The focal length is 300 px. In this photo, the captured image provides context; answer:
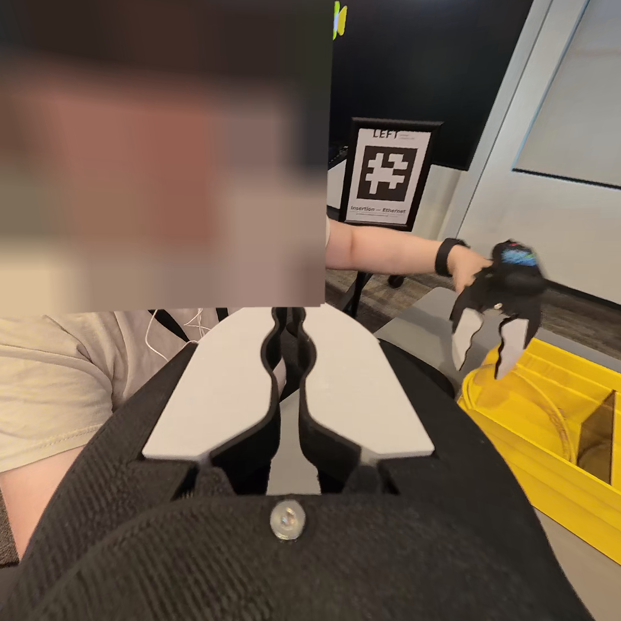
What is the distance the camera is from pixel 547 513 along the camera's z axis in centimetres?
36.9

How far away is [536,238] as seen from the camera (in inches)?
97.07

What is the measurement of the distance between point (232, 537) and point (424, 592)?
2.9cm

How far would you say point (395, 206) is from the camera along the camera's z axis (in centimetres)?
97.5

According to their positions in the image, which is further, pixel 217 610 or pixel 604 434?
pixel 604 434

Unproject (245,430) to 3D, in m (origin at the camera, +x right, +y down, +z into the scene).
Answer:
(-0.015, 0.027, 0.068)

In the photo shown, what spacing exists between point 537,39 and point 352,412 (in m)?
3.059

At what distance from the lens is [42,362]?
27.4 cm

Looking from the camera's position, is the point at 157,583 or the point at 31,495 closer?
the point at 157,583

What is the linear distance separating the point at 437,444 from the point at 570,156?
9.836 ft

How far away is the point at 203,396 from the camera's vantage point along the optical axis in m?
0.076

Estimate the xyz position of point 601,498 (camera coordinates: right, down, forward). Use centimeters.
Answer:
(28.4, 18.4, 31.3)

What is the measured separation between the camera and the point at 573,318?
2171 mm

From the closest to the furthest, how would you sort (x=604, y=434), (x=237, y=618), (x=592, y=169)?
1. (x=237, y=618)
2. (x=604, y=434)
3. (x=592, y=169)

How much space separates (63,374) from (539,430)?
62.4 centimetres

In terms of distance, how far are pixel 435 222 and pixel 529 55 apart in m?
1.180

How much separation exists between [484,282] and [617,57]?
2672 millimetres

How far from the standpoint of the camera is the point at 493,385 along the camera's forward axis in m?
0.534

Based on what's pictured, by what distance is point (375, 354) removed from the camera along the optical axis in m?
0.092

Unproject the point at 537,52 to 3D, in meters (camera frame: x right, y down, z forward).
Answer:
(1.497, -1.716, 2.079)

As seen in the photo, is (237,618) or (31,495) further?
(31,495)

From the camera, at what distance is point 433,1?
3.811ft

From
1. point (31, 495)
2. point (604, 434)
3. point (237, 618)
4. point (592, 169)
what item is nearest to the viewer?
point (237, 618)
